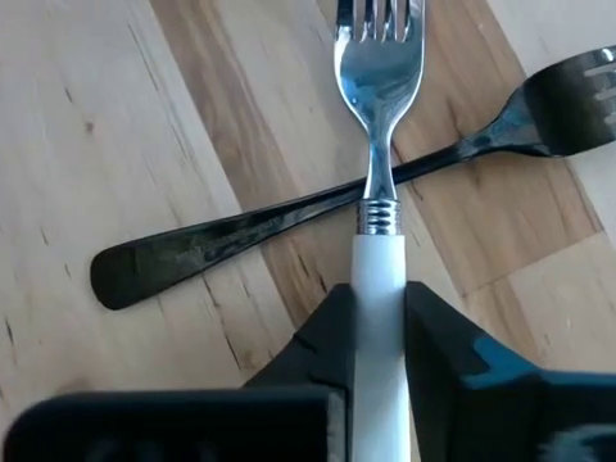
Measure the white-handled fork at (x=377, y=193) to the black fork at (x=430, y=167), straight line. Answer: 1.5 cm
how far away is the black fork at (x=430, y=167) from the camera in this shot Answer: 10.2 cm
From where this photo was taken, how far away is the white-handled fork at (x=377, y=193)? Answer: 10.1 cm
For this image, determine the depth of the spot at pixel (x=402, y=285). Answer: 9.9 cm
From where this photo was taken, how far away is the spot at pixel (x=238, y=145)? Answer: 10.9 cm
